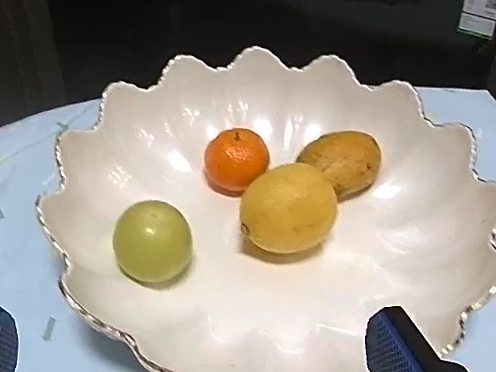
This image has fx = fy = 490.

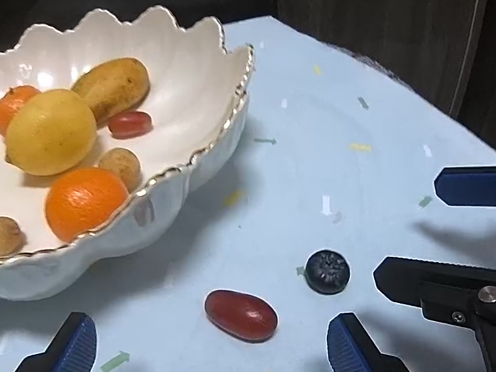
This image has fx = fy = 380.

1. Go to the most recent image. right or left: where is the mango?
left
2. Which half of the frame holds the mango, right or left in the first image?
right
